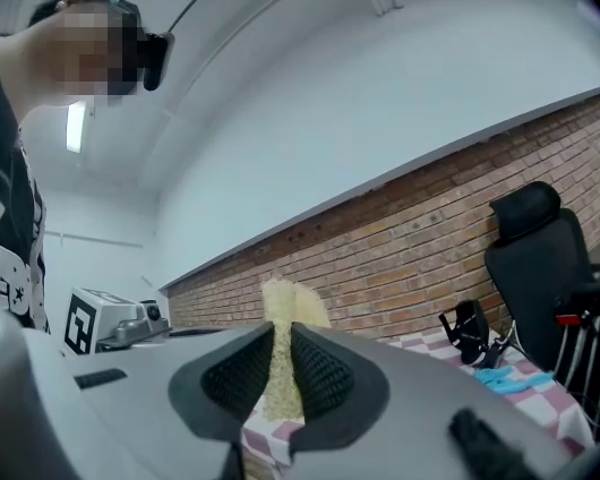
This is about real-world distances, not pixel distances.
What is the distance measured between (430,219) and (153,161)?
323.1 centimetres

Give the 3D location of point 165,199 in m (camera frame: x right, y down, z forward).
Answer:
(-2.145, -0.659, 2.217)

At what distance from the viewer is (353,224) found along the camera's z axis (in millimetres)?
859

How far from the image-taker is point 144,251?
2084 mm

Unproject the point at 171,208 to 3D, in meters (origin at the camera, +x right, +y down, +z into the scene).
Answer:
(-1.785, -0.443, 1.970)

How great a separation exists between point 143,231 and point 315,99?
309.2cm

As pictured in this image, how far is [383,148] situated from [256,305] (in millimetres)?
1189

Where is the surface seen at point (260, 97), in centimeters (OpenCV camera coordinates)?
(-32.2, -127.8, 123.4)

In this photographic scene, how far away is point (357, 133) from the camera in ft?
2.487

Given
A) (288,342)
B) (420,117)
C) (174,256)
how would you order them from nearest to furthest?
(288,342)
(420,117)
(174,256)

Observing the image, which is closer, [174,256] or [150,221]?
[174,256]

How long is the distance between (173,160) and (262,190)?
2128 millimetres

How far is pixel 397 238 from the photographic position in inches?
29.11

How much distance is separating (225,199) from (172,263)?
121.2cm

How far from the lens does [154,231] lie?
2.328 metres

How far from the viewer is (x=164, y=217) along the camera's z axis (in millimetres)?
2114

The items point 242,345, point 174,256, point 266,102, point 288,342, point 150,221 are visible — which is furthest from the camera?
point 150,221

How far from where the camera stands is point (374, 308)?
0.745m

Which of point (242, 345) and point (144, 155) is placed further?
point (144, 155)

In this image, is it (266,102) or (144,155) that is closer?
(266,102)

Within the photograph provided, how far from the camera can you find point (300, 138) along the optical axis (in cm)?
93.6

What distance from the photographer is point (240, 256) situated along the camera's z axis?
127.2cm

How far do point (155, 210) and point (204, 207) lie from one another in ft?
6.632
